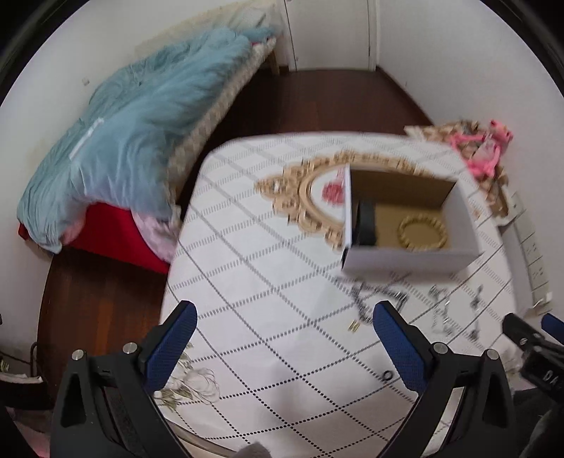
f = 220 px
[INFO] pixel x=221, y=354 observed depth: 0.241 metres
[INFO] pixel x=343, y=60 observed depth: 1.628 metres
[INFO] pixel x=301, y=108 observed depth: 1.303 metres
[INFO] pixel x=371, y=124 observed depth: 1.130 metres
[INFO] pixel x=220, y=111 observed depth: 0.633 metres
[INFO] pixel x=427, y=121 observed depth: 1.026 metres
